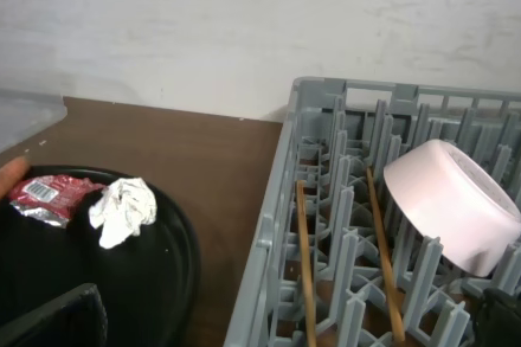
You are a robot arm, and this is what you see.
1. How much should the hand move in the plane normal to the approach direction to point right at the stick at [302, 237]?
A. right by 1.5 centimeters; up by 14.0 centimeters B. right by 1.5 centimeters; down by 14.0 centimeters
B
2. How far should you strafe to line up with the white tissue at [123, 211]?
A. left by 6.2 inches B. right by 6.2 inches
A
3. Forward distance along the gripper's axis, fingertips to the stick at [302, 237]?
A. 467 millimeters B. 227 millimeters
B
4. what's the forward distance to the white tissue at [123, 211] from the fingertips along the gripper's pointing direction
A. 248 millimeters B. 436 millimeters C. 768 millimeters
A
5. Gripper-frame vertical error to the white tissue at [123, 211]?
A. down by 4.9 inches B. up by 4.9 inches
A
